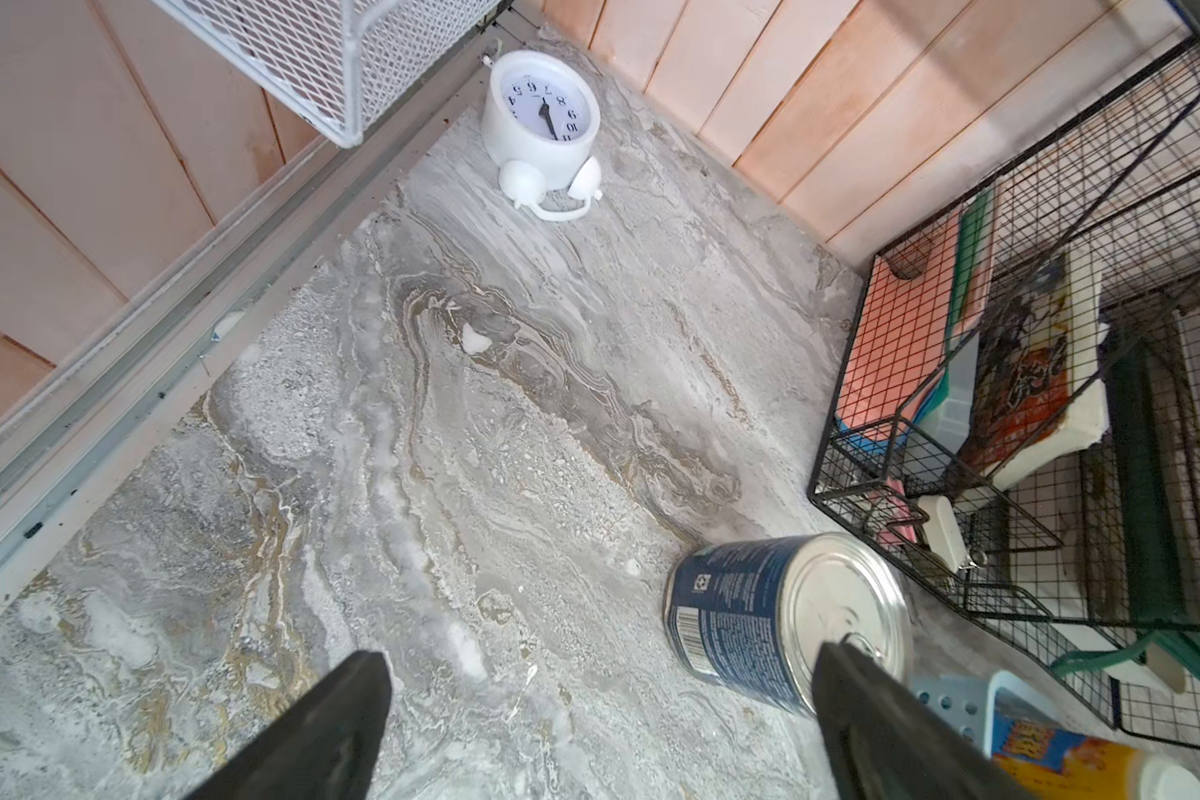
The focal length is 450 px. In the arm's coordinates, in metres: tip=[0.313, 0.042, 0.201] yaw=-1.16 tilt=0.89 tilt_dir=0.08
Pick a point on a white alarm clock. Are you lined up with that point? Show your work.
White alarm clock: at (539, 109)
Spot straight below the gripper: (478, 613)
Gap right in the picture ≈ 0.009 m
Gap up in the picture ≈ 0.337 m
Picture right, in the arm's axes = (cos(yaw), sin(yaw)) = (cos(-1.16), sin(-1.16)) = (0.399, -0.917)
Picture up, in the arm's axes = (-sin(yaw), cos(yaw)) = (0.917, 0.399)
Move = gap right * picture right + gap up * picture up = 0.009 * (0.399, -0.917) + 0.337 * (0.917, 0.399) = (0.313, 0.126) m
Goal = tip + move = (0.313, 0.042) + (0.313, 0.126) = (0.626, 0.168) m
Distance to move = sqrt(0.313^2 + 0.126^2) = 0.337 m
Lined up (within 0.02 m)? 0.337 >= 0.02, so no
